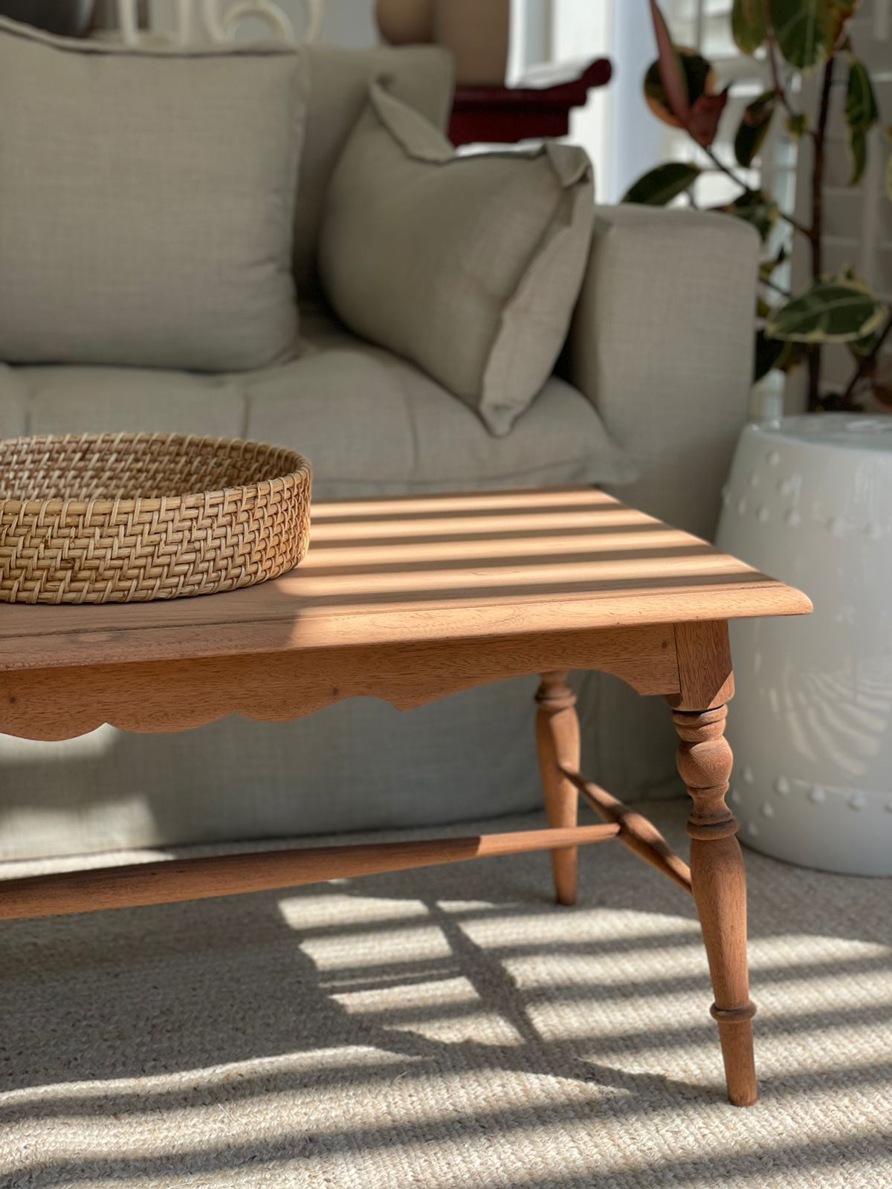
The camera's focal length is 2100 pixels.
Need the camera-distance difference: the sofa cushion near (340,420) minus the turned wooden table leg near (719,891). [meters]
0.49 m

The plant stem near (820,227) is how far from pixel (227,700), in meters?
1.64 m

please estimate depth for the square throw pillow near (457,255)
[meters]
2.65 m

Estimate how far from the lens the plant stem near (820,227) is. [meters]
3.25 m

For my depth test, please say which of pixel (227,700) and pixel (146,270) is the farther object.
Pixel (146,270)

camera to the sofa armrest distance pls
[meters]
2.68 m

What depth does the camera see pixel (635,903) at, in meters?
2.48 m

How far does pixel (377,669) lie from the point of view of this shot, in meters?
2.00 m

